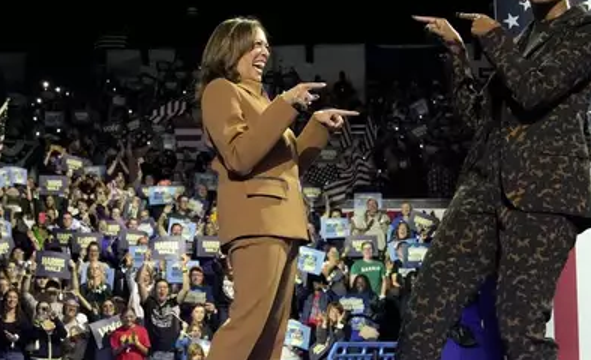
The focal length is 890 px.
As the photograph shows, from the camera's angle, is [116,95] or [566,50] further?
[116,95]

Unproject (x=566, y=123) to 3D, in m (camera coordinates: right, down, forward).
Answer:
(0.63, -0.13, 2.07)

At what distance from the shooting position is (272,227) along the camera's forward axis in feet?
8.03

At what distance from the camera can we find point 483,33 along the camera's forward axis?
6.89 feet

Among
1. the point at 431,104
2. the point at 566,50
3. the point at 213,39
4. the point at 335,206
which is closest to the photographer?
the point at 566,50

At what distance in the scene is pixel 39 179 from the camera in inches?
372

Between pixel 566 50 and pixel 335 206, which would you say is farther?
pixel 335 206

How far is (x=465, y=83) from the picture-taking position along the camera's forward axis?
236cm

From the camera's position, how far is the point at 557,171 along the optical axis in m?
2.04

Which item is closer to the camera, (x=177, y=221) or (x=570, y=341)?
(x=570, y=341)

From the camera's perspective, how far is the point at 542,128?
2.08 m

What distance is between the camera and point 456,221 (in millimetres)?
2155

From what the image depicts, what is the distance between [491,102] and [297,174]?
0.65m

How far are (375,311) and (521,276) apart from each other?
204 inches

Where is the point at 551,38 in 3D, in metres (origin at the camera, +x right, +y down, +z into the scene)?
(0.60, -0.33, 2.10)

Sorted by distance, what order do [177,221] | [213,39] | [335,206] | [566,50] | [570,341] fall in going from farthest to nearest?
[335,206], [177,221], [570,341], [213,39], [566,50]

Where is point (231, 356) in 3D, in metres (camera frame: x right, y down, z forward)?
(-0.17, 0.48, 2.42)

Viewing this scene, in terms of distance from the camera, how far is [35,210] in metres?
8.91

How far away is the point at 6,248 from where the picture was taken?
788cm

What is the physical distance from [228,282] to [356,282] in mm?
1043

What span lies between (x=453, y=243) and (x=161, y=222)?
21.8 feet

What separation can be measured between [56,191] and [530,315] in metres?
7.88

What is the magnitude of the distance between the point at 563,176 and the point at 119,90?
10949mm
